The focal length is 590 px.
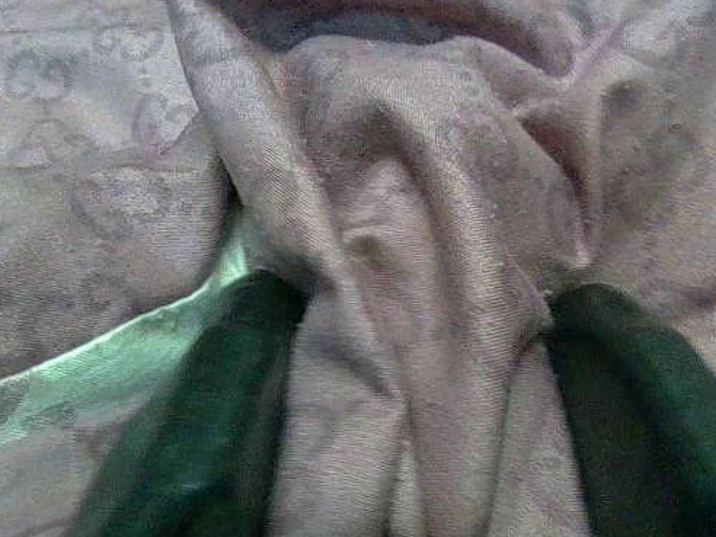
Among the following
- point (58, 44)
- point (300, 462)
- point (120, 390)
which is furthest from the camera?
point (58, 44)

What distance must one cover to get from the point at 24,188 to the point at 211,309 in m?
0.045

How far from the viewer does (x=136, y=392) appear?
9.0cm

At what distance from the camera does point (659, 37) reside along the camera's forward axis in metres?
0.096

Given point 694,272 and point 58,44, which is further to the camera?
point 58,44

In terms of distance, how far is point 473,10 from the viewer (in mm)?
102

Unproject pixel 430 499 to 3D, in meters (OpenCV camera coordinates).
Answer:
(0.009, 0.028, 0.072)

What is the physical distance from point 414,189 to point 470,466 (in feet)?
0.127

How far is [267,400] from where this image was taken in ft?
0.221

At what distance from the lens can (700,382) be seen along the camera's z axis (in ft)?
0.209

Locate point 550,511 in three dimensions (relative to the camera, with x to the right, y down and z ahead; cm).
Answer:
(2.5, 3.1, 7.5)

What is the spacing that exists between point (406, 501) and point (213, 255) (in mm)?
50

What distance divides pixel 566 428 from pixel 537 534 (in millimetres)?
16

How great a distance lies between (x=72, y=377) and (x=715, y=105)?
11.5 centimetres

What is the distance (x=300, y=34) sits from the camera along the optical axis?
4.26 inches

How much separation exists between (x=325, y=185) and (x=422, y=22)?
0.038 m

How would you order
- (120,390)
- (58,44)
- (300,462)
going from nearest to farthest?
1. (300,462)
2. (120,390)
3. (58,44)

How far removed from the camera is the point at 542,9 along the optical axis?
105mm

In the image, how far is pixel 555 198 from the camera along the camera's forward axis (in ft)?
0.309

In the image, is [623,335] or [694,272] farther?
[694,272]

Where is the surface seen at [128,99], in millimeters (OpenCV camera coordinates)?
(-44, -32, 115)

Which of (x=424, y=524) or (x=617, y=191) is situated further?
(x=617, y=191)

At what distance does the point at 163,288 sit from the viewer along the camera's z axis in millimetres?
97
